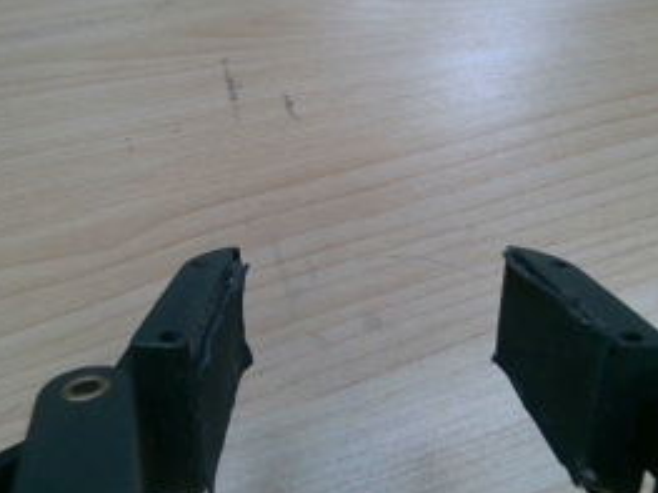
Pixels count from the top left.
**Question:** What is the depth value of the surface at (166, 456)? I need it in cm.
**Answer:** Roughly 7.3 cm from the viewpoint.

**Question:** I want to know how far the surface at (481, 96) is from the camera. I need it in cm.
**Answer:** 21.8 cm from the camera.

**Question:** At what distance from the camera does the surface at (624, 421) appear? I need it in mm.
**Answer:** It's 74 mm away.

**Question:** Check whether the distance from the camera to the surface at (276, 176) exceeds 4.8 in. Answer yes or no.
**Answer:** yes

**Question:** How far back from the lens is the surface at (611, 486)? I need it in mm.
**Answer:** The surface at (611, 486) sits about 77 mm away.

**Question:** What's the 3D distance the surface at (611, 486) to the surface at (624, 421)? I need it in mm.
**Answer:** 11 mm

